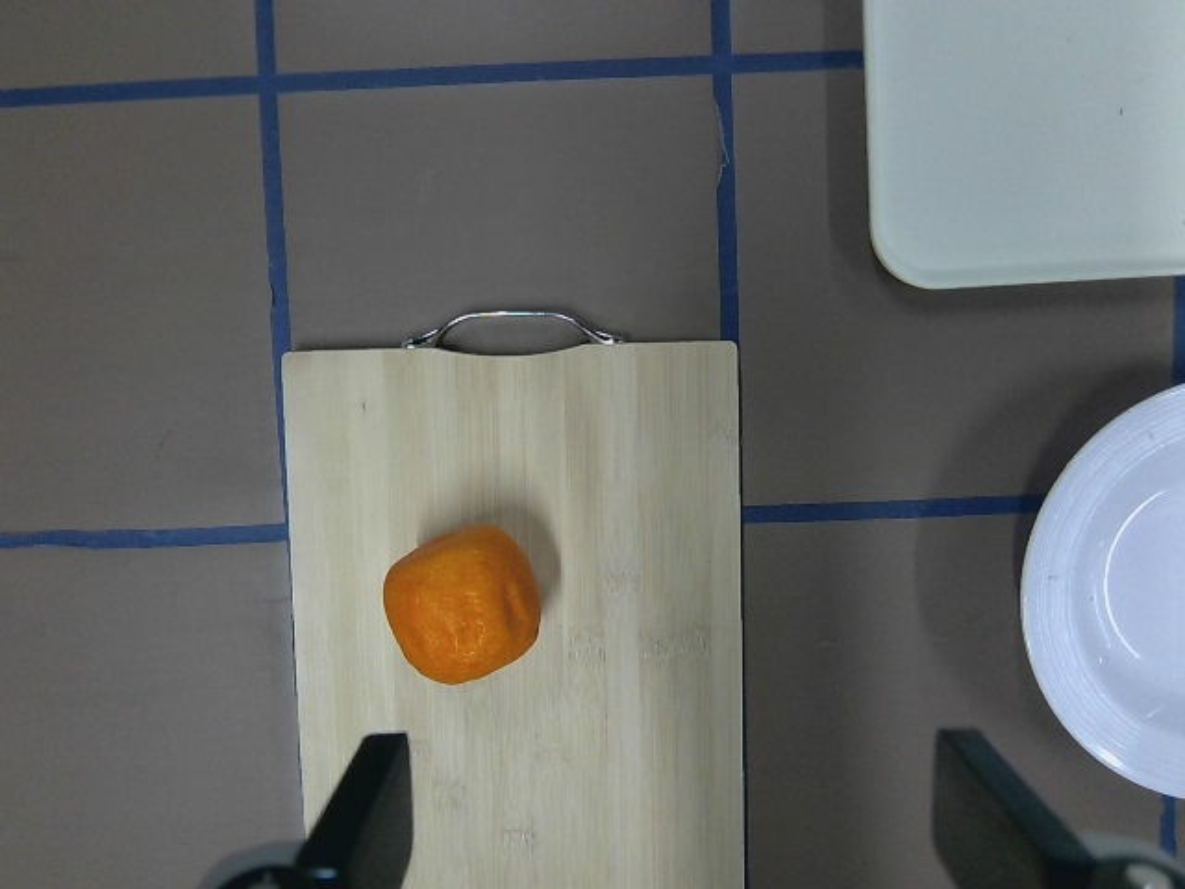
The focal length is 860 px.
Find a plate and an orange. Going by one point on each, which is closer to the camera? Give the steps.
Plate: at (1104, 560), depth: about 44.7 cm
Orange: at (463, 593), depth: about 39.5 cm
Compare the depths: 39.5 < 44.7
Closer: orange
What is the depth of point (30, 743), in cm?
47.9
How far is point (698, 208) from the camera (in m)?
0.447
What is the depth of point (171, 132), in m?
0.449
